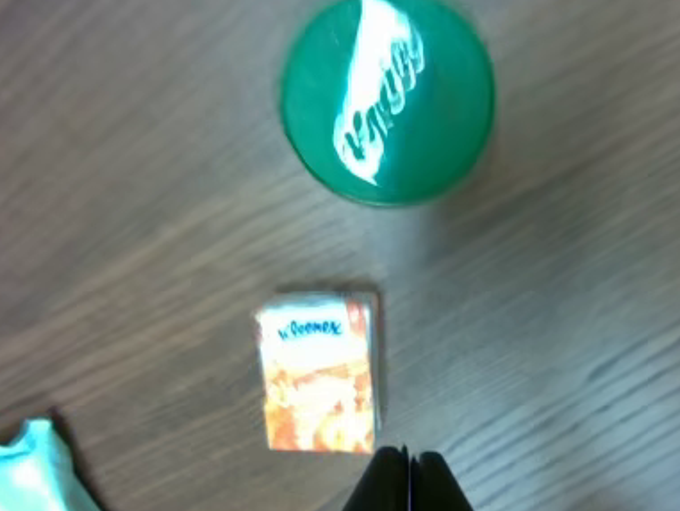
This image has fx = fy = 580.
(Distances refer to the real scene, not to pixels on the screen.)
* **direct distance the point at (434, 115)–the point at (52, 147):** 20.0 cm
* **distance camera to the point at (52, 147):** 28.6 cm
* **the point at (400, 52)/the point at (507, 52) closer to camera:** the point at (400, 52)
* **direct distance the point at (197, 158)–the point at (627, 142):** 19.2 cm
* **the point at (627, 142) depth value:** 23.7 cm
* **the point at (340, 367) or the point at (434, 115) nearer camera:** the point at (434, 115)
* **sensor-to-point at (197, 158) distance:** 27.5 cm
